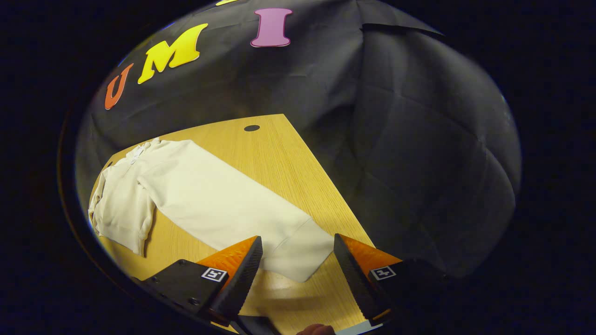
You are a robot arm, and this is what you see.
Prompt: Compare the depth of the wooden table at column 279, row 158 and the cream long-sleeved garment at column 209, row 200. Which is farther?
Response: The wooden table.

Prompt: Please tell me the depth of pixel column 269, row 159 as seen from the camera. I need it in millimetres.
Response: 309 mm.

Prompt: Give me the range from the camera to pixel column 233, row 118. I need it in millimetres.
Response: 563 mm.

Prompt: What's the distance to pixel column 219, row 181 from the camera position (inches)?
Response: 9.7 in.

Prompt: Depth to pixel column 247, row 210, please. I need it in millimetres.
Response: 202 mm.

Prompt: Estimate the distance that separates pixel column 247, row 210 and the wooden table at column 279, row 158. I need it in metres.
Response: 0.150 m.

